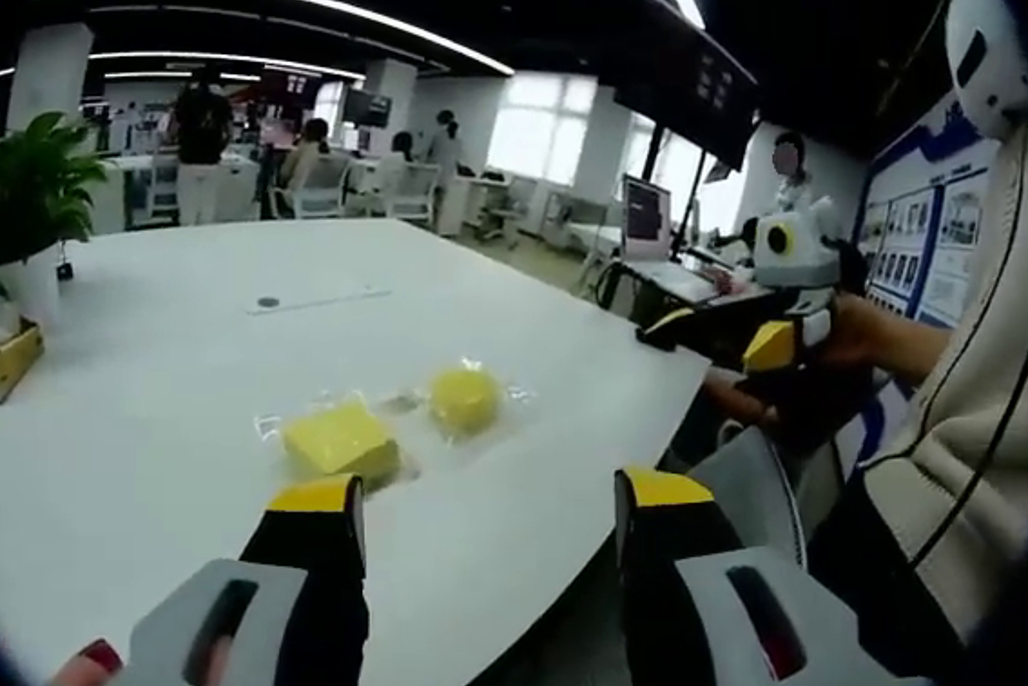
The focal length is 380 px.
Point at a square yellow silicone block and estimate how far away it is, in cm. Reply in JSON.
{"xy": [339, 440], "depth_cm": 30.4}
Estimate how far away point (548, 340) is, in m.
0.697
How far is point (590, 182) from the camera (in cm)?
500.7
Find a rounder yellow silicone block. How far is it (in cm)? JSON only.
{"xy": [465, 398], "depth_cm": 41.7}
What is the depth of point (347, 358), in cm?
49.3
